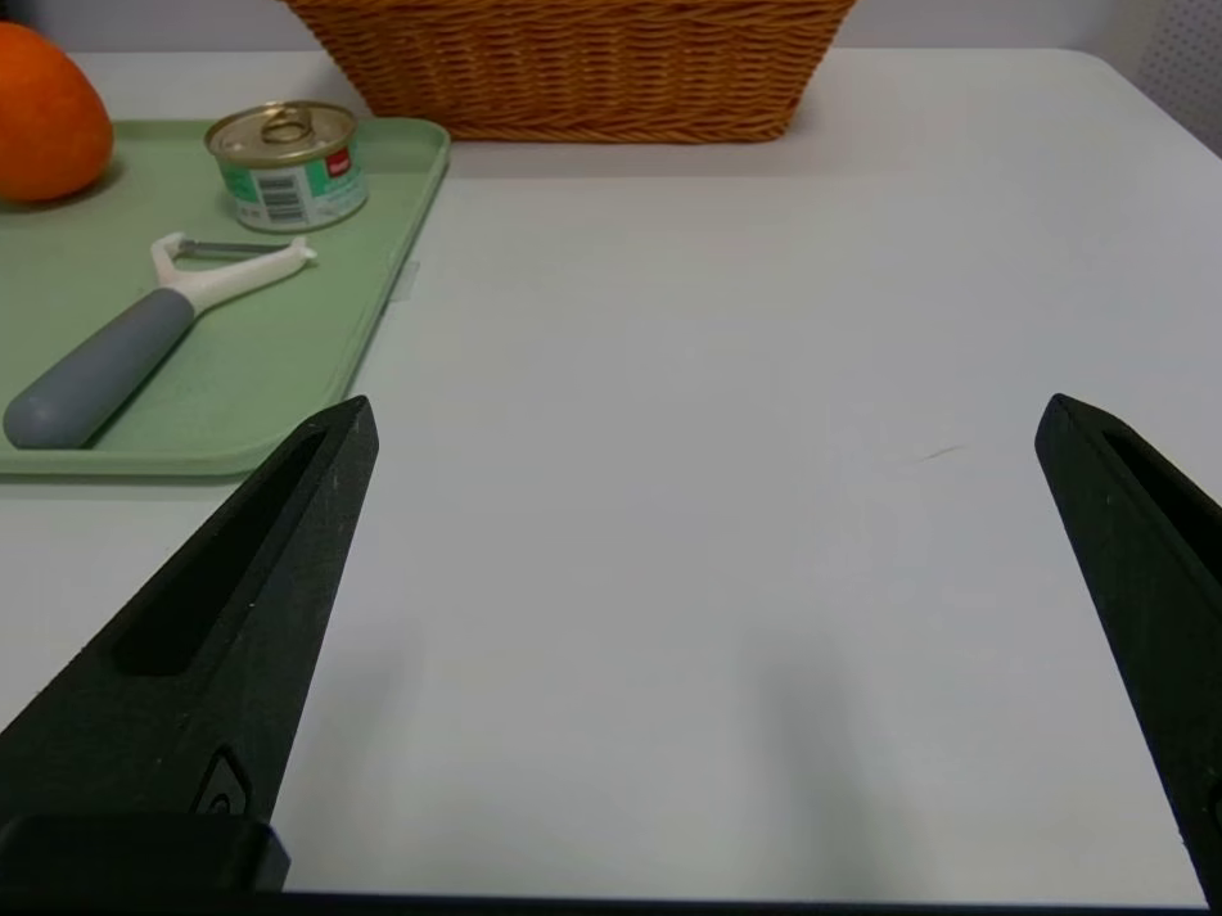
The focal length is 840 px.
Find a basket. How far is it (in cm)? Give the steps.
Location: (526, 66)
Edge pixels: (338, 66), (816, 66)
Span in the image = 816 - 338 = 478 px
True span: about 24.3 cm
Distance from the camera = focal length * true span / span in the image = 840 * 24.3 / 478 = 42.7 cm
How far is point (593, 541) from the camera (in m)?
0.234
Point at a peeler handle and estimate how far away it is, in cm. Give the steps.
Location: (63, 406)
Edge pixels: (78, 347), (125, 400)
Span in the image = sqrt((125 - 78)^2 + (400 - 347)^2) = 71 px
True span: about 2.2 cm
Distance from the camera = focal length * true span / span in the image = 840 * 2.2 / 71 = 26.0 cm
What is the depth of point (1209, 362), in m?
0.302
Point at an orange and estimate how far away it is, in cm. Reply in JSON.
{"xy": [5, 104], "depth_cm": 35.5}
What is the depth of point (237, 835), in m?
0.062
